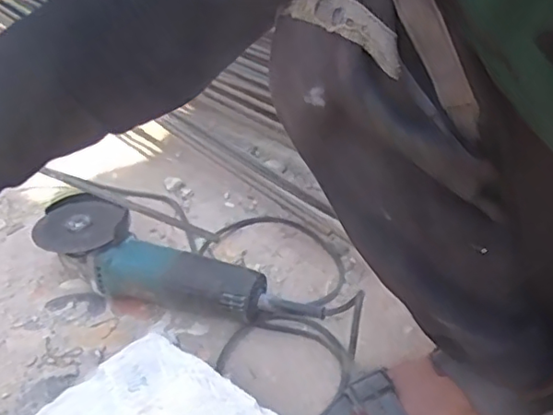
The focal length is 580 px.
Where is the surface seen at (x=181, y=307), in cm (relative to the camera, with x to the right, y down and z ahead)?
(-10.5, 11.0, 65.1)

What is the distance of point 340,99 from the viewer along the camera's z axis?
270mm

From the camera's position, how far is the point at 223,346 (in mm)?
639

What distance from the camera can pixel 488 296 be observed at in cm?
36.7

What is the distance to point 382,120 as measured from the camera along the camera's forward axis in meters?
0.267

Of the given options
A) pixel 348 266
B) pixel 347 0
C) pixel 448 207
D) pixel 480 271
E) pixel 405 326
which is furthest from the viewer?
pixel 348 266

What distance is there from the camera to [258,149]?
3.046 ft

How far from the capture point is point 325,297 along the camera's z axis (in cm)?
67.8

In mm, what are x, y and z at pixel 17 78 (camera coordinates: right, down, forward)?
(-153, -76, 352)

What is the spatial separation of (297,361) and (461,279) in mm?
302

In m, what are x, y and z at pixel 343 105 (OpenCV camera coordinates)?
(0.031, -0.048, 0.270)

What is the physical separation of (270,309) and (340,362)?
0.092 meters

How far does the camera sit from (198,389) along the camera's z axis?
476mm

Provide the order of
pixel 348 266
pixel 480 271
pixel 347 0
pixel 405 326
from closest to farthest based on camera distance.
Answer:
pixel 347 0 < pixel 480 271 < pixel 405 326 < pixel 348 266

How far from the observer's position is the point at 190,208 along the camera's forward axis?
0.838m

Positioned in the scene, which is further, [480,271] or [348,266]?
[348,266]

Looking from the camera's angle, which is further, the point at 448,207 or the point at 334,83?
the point at 448,207

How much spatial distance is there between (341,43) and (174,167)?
2.257ft

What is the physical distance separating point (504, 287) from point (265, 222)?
45.7cm

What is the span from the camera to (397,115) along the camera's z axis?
26.7 centimetres

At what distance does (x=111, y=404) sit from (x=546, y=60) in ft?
1.327

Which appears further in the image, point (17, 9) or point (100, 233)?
point (17, 9)

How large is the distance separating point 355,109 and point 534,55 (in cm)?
8.3
